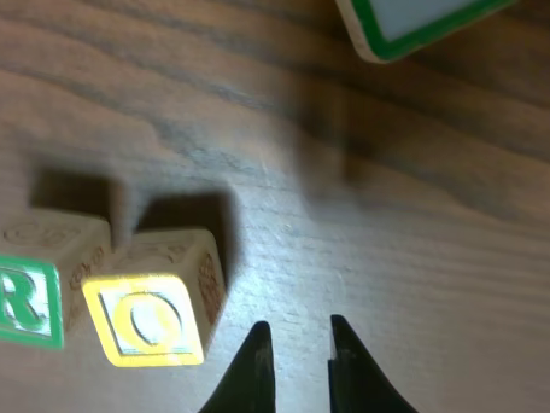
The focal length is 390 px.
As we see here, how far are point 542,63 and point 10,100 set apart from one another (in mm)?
156

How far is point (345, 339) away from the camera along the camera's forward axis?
7.8 centimetres

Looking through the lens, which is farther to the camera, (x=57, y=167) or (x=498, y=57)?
(x=57, y=167)

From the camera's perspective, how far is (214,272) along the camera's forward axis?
0.418 ft

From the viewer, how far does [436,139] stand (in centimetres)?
11.3

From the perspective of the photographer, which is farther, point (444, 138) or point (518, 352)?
point (518, 352)

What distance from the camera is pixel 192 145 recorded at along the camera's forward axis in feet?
0.401

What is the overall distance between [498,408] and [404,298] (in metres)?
0.063

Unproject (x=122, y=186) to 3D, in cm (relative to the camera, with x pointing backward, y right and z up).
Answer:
(-13.0, -5.0, 0.7)

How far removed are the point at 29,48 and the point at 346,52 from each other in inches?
3.64

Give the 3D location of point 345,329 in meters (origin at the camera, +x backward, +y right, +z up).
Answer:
(-0.084, 0.015, -0.026)

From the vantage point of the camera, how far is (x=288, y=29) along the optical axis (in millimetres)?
107

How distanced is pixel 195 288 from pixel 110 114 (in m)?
0.059

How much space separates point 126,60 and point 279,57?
0.147ft

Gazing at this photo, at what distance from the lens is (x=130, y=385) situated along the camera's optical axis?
16.2 centimetres

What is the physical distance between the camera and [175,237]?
12.7 cm

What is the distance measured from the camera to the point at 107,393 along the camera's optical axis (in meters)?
0.165

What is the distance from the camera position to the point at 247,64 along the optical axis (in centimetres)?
11.2

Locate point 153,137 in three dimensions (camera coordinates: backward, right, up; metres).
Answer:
(-0.122, -0.037, 0.021)

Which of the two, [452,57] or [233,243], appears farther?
[233,243]

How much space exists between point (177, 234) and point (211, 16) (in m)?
0.066
